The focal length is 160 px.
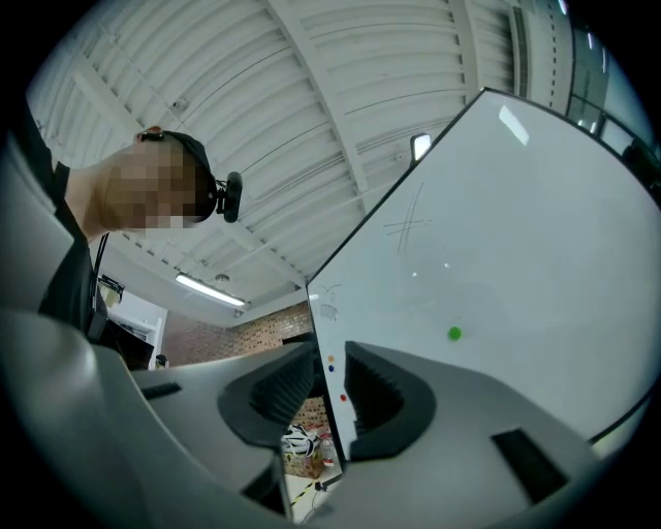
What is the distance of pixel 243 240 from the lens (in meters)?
1.73

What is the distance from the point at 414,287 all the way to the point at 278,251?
2.11m

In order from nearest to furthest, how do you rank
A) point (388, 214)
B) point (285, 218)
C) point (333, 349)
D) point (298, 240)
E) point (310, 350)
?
point (310, 350), point (388, 214), point (333, 349), point (285, 218), point (298, 240)

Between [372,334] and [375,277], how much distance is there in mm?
186

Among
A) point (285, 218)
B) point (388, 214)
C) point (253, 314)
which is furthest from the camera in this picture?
point (253, 314)

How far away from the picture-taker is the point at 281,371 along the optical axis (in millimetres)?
70

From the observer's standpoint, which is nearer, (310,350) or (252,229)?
(310,350)

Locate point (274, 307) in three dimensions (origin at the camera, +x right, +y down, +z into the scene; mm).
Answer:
(-1106, 878, 2916)

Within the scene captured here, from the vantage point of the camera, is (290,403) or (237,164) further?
(237,164)

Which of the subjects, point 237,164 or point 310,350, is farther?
point 237,164

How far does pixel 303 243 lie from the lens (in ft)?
7.32

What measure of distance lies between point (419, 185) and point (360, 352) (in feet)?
1.69

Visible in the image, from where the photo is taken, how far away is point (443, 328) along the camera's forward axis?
0.31 meters

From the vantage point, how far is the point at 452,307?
0.30 metres

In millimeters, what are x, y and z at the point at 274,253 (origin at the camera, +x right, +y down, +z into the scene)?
(-827, -135, 2223)

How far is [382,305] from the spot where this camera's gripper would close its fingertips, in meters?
0.40

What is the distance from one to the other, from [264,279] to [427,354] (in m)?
2.78

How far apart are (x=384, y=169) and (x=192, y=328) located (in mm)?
6184

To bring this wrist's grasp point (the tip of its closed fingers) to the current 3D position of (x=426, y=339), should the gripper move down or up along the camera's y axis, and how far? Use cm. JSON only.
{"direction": "down", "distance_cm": 14.0}

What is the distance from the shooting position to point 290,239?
6.909ft

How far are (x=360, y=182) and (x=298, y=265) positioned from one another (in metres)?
1.64

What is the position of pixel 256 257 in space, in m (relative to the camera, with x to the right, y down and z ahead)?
(-1.113, -0.076, 2.229)

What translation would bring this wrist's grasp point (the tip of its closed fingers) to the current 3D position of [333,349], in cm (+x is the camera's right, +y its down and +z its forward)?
(1.8, 30.9, 49.5)

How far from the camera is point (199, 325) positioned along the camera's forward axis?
11.933ft

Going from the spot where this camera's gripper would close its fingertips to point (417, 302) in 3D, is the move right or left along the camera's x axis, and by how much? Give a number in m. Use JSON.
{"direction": "right", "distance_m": 0.238}

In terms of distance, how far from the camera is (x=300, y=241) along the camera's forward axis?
7.172 ft

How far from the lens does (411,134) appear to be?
1292mm
